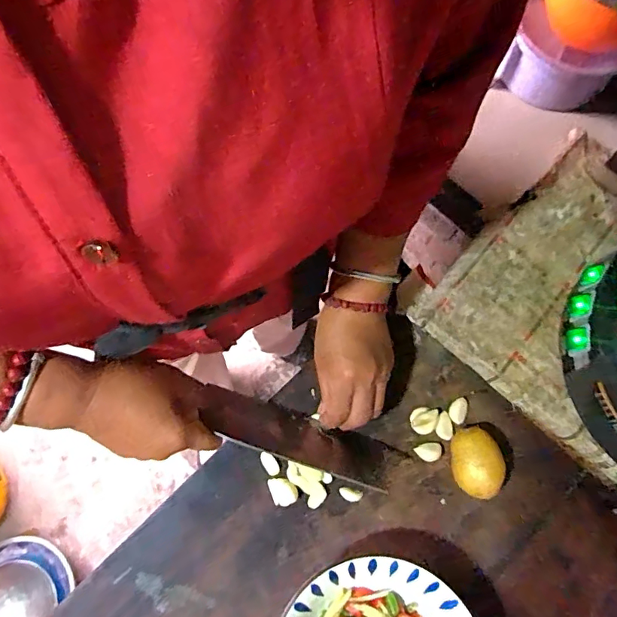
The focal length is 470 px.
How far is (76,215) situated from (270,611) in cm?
41.8

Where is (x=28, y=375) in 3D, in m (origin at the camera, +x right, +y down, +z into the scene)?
(-0.190, 0.046, 0.317)

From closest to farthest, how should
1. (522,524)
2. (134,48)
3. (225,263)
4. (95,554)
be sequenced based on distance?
(134,48) < (225,263) < (522,524) < (95,554)

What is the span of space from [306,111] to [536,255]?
0.413 metres

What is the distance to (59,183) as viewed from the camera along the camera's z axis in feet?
0.482

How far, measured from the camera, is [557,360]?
1.511 ft

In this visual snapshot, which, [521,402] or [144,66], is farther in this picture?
[521,402]

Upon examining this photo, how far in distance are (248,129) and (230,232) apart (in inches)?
1.84

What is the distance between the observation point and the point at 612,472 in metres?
0.441

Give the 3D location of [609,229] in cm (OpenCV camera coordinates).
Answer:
(32.7, -8.6, 50.5)

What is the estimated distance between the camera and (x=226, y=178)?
169 mm

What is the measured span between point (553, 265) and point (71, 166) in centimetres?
48.1

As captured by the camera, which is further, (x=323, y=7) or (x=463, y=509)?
(x=463, y=509)

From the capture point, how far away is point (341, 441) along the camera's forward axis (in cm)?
47.0

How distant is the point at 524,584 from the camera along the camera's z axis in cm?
44.1

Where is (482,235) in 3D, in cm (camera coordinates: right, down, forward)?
(19.5, -8.2, 52.0)

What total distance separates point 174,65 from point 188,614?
46.6 cm

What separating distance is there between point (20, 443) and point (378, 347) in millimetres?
1193

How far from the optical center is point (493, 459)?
1.452 ft

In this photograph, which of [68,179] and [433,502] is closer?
[68,179]

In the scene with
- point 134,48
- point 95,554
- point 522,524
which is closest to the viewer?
point 134,48

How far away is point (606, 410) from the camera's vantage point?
15.64 inches

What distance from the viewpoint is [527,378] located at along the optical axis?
46.3 cm
